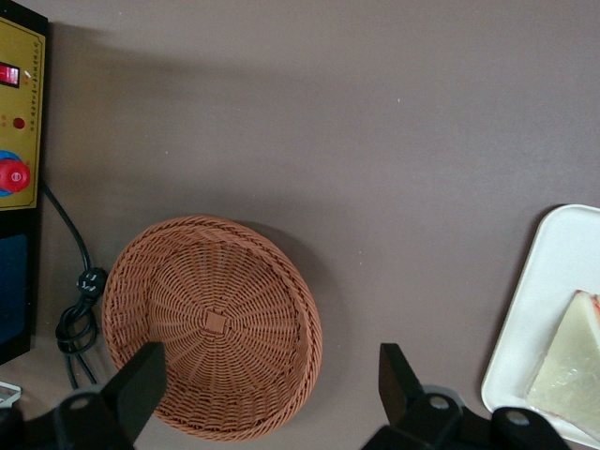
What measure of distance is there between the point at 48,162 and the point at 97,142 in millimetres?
88

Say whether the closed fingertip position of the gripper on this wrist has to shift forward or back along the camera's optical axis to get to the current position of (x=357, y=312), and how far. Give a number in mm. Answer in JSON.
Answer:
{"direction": "forward", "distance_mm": 298}

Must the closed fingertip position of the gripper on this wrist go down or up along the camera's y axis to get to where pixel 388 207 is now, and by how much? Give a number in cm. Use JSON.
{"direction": "up", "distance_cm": 7.9}

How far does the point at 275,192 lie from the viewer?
45.9 cm

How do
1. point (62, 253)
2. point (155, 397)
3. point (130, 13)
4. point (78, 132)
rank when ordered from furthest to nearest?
point (62, 253)
point (78, 132)
point (130, 13)
point (155, 397)

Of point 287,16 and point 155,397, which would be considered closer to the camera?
point 155,397

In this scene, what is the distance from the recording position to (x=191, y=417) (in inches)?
18.96

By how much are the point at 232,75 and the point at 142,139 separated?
0.148 m

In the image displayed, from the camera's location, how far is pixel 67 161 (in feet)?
1.676

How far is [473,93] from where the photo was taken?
0.399 metres

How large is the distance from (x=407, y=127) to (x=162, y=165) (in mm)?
316

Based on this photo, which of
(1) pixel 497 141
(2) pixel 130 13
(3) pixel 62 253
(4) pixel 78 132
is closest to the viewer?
(1) pixel 497 141

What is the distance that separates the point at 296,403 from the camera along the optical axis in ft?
1.427

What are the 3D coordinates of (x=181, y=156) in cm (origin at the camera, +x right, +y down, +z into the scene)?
(-15.9, -9.7, 47.7)

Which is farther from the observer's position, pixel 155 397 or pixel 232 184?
pixel 232 184

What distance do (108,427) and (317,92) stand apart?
0.408 m

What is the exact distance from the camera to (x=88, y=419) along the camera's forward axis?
0.317 feet

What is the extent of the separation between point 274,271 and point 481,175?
27.0 centimetres

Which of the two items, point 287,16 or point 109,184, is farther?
point 109,184

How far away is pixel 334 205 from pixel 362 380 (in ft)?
0.756

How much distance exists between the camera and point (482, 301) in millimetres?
429

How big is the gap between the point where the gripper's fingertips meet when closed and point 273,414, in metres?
0.340

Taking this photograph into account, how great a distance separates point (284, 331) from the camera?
1.530 feet

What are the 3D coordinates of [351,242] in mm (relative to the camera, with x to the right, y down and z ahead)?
(60, 15, 450)

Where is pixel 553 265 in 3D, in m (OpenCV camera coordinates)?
(0.282, 0.040, 0.406)

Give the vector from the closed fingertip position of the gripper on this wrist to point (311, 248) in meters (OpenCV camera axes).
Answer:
(0.024, -0.029, 0.297)

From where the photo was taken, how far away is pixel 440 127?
41.1 cm
